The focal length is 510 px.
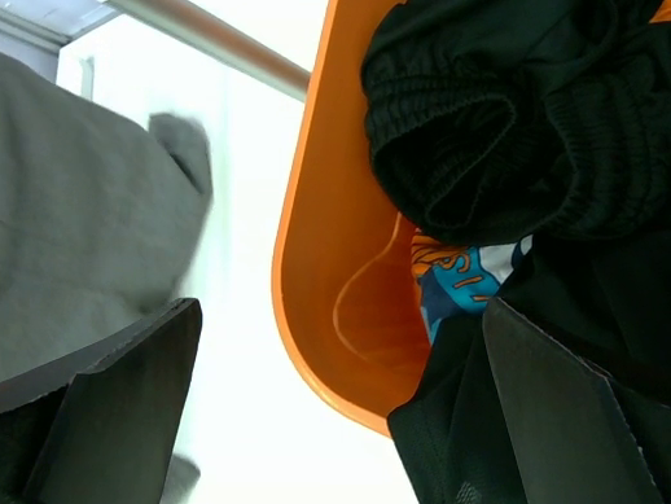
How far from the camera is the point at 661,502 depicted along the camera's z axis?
6.7cm

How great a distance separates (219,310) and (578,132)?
409 mm

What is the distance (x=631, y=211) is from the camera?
23.6 cm

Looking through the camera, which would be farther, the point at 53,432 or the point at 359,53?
the point at 359,53

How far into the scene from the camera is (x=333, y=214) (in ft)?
1.029

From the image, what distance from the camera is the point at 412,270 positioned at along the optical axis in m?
0.335

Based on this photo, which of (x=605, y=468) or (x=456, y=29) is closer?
(x=605, y=468)

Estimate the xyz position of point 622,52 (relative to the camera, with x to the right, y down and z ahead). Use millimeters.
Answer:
(150, -104, 257)

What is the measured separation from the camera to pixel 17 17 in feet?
2.637

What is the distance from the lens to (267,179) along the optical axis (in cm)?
52.9

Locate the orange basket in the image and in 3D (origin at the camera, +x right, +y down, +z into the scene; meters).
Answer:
(316, 223), at (-0.011, -0.017, 0.301)

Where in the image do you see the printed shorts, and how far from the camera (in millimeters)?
[470, 289], 293 millimeters

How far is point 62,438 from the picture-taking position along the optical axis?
0.079 m

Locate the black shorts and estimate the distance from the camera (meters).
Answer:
[548,95], 0.252 meters

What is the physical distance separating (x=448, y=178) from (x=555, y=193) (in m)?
0.061

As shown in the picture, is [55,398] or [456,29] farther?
[456,29]

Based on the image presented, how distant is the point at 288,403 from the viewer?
18.85 inches

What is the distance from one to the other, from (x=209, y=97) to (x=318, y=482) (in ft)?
1.437

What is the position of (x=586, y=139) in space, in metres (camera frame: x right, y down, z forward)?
(0.121, -0.054, 0.239)

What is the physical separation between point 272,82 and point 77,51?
642 mm
